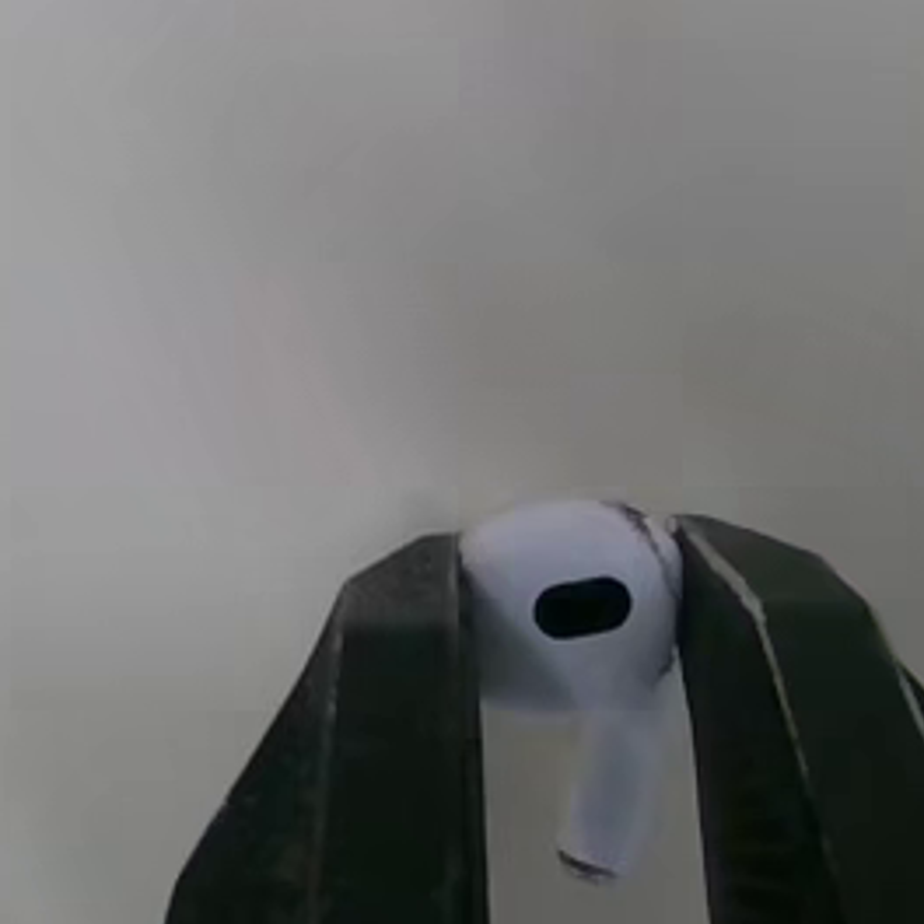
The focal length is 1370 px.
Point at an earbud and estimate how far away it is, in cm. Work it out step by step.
Pixel: (579, 579)
Opposite edges: (572, 502), (572, 869)
Apparent span = 869 - 502 = 367 px
Real span ≈ 2.8 cm
Distance = focal length * real span / apparent span = 1370 * 2.8 / 367 = 10.5 cm
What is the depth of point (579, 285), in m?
0.11
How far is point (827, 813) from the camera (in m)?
0.07
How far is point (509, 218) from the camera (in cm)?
10.6
